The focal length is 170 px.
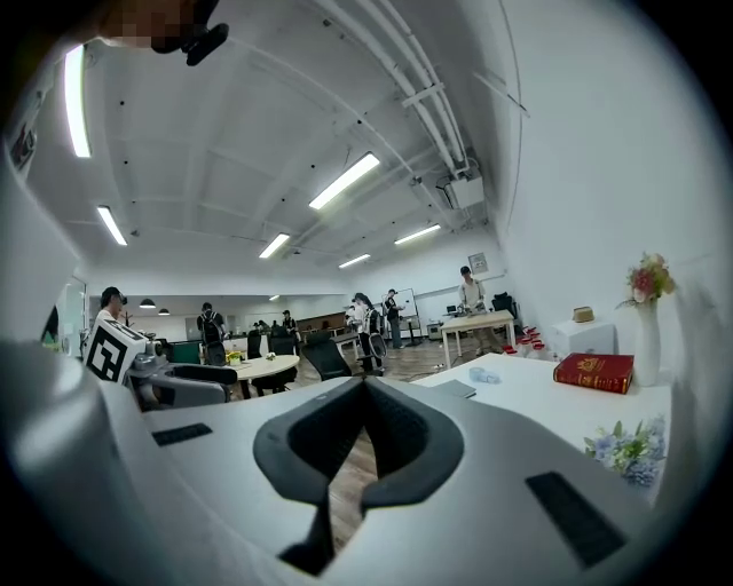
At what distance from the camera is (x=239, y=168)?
89.73 inches

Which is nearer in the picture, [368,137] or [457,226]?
[368,137]

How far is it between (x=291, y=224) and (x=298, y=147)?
2299 mm

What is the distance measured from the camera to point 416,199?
3686 millimetres

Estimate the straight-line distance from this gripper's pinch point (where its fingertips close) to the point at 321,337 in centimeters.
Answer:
223.4

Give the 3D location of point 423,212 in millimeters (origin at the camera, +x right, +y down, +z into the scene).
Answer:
(1636, -2105, 4232)

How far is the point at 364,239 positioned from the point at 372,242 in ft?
1.072

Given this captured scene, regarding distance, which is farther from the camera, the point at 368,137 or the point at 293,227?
the point at 293,227

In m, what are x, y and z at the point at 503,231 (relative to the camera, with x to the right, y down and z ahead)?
(2.987, -1.247, 2.930)

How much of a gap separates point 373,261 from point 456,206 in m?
3.868

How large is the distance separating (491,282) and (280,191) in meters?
5.909

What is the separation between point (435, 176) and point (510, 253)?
2234 millimetres

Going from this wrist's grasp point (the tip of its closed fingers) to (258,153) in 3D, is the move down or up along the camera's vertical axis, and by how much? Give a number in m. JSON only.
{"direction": "up", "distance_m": 2.312}

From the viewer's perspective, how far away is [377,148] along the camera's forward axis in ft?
7.788

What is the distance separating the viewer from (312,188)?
3179mm

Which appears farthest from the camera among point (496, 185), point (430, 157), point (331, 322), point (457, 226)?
point (331, 322)

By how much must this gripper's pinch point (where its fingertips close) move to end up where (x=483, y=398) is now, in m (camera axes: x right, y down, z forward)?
(0.449, 0.341, 0.379)

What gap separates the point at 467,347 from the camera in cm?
350.2

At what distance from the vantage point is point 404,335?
5763 mm

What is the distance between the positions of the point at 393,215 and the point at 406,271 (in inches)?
85.60

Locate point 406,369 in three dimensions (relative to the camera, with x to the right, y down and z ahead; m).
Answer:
(0.845, 1.519, 3.088)

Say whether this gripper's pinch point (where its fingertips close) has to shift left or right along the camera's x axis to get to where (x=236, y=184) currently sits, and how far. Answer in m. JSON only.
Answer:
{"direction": "left", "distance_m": 2.438}

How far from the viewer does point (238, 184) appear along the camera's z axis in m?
2.602

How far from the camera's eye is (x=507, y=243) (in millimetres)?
2850

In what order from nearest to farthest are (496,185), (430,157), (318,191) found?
(496,185) < (430,157) < (318,191)

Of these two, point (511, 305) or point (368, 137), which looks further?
point (511, 305)

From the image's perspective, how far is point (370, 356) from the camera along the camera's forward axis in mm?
2069
